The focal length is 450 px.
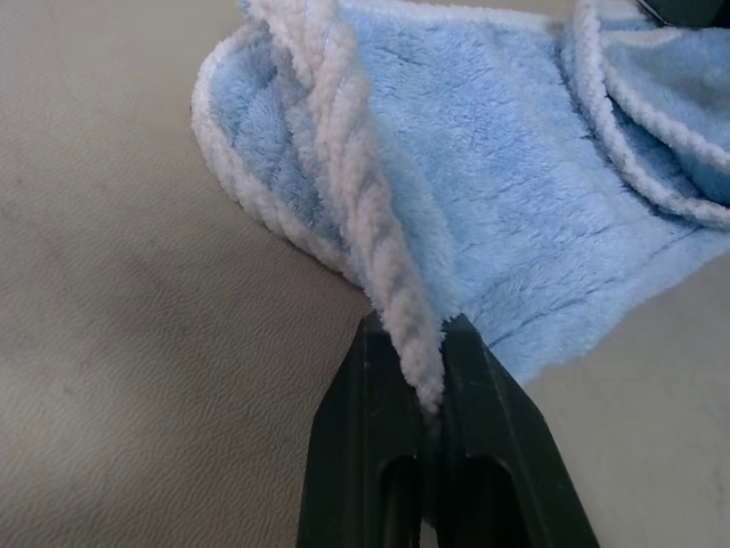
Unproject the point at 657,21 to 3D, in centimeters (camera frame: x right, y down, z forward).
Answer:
(13.0, -11.4, 19.7)

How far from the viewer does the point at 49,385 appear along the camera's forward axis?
0.258ft

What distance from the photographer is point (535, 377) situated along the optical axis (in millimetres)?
107

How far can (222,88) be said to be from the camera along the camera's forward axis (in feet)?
0.350

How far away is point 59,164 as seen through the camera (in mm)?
97

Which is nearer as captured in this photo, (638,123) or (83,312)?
(83,312)

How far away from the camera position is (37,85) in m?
0.102

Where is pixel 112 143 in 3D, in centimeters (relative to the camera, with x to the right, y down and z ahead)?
(-5.8, -3.1, 10.3)

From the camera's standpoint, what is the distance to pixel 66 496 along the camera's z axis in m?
0.073

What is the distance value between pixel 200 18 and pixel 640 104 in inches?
5.35

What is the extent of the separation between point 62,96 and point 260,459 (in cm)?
9.4

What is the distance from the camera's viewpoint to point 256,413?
89 mm

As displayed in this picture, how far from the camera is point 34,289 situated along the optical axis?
8.4 centimetres

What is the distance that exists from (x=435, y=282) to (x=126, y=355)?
0.061m

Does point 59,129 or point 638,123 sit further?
point 638,123

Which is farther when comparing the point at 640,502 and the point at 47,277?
the point at 640,502

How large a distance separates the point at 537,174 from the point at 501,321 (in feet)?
0.150

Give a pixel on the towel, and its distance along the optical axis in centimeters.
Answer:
(537, 194), 11.8 centimeters
